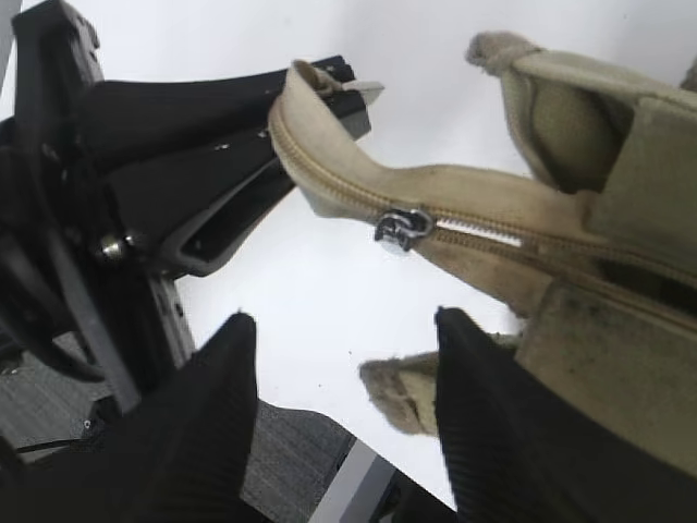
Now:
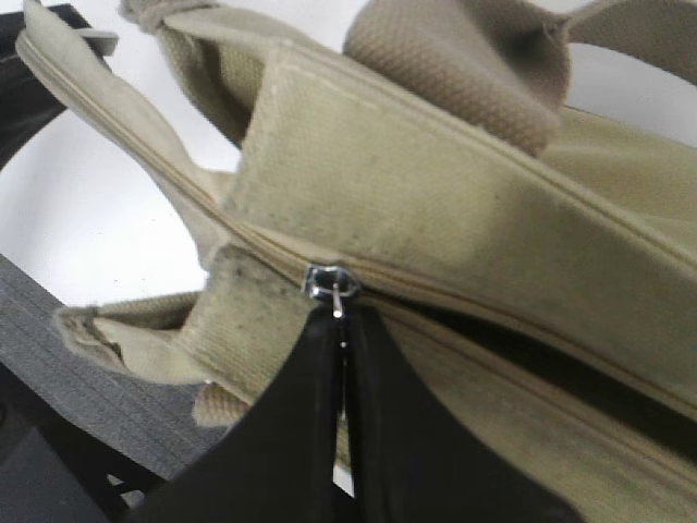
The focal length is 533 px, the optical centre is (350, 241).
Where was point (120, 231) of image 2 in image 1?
[270, 277]
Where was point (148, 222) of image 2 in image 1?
[300, 269]
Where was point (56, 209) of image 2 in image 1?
hidden
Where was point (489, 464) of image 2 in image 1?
on the gripper
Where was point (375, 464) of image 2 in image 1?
on the gripper
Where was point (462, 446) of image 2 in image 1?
on the gripper
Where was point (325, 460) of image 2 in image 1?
on the gripper
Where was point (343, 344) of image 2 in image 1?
on the gripper
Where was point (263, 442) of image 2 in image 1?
on the gripper
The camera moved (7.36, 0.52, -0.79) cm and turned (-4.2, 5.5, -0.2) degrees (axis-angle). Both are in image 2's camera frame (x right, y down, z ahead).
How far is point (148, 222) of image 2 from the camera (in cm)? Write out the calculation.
In image 1: (300, 269)
Lens distortion: small
Corrected for the turn = (300, 269) rotated by (4.2, -5.5, 0.2) degrees = (248, 230)
Parallax in x = 248 - 148 = 100 px
Pixels from centre = 248 - 350 = -102 px
Depth = (focal length * move right - pixels from centre * move ahead) / parallax = (533 * 7.36 - (-102) * (-0.79)) / 100 = (3922.88 - 80.58) / 100 = 3842.3 / 100 = 38.4 cm
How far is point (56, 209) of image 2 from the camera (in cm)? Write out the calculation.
In image 1: hidden, so can't triangulate
Depth by eye: about 42.8 cm
